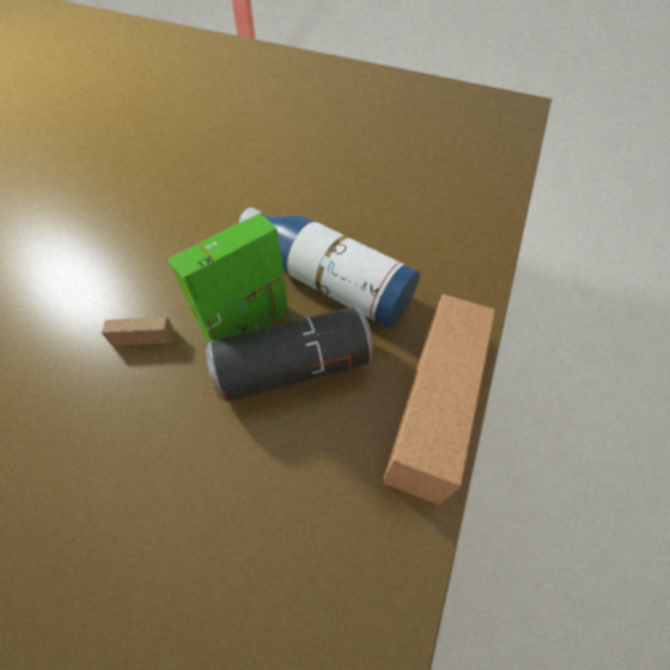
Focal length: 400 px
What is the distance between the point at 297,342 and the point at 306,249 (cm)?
10.4 cm.
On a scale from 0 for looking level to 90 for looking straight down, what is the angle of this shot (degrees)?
56 degrees.
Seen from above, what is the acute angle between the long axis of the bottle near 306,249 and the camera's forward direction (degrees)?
57 degrees.
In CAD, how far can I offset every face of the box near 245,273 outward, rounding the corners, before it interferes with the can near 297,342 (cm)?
0.4 cm.
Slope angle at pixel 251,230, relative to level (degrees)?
0 degrees.
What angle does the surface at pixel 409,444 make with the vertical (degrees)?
90 degrees.
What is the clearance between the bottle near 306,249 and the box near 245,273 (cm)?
2.1 cm.
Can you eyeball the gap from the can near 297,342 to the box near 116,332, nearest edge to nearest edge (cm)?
5.3 cm.
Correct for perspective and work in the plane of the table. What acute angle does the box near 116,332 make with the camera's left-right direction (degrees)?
4 degrees.
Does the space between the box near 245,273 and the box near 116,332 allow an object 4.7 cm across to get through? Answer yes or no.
No.
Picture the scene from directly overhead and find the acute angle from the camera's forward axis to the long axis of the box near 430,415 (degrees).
19 degrees.
